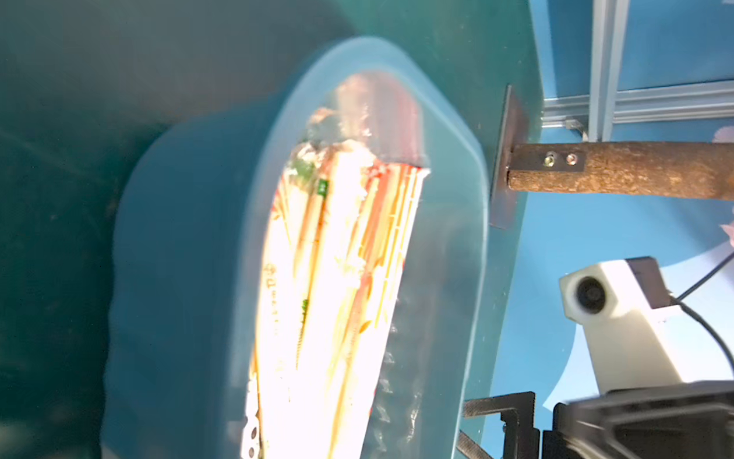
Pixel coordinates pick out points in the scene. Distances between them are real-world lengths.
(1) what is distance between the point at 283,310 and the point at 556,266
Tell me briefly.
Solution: Just about 61.2 cm.
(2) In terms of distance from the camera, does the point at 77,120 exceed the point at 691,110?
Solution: no
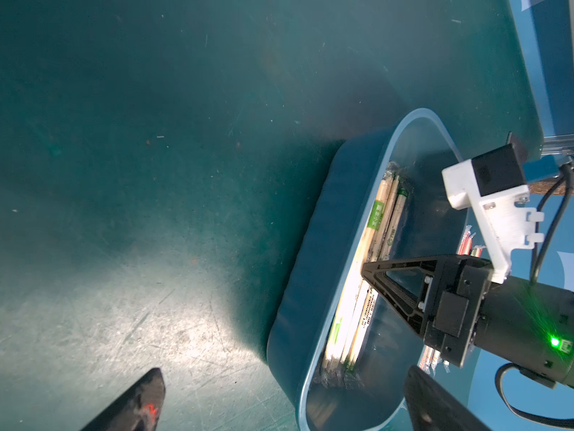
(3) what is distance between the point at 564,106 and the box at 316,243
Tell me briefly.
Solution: Just about 69.1 cm.
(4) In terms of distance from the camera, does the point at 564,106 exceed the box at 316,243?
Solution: yes
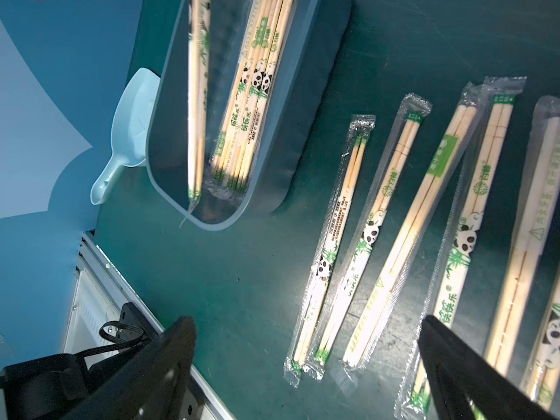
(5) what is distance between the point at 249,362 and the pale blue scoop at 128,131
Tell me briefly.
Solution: Just about 37.1 cm.
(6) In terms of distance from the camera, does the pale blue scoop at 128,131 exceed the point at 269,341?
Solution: yes
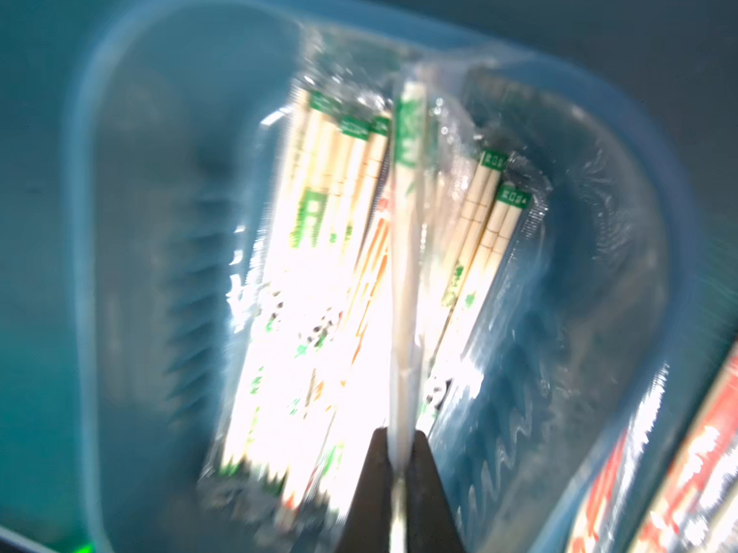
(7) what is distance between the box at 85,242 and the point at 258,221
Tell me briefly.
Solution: Just about 5.8 cm.
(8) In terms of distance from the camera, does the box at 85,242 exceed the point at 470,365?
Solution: no
